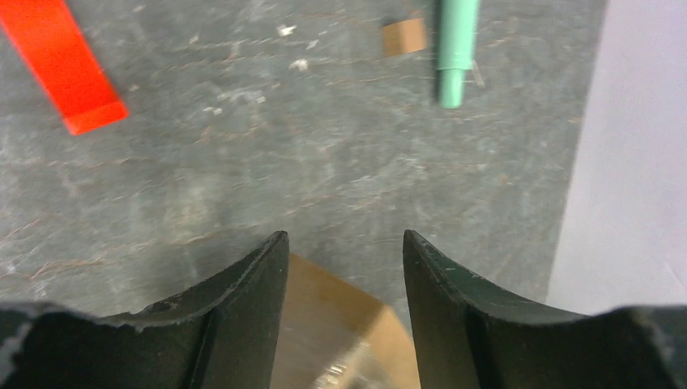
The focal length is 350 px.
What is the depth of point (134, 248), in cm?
20.8
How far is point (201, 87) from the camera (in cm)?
21.5
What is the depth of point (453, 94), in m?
0.341
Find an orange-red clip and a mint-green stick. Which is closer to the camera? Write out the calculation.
Orange-red clip: at (36, 20), depth ≈ 15.7 cm
Mint-green stick: at (454, 40), depth ≈ 32.3 cm
Depths: 15.7 < 32.3
Closer: orange-red clip
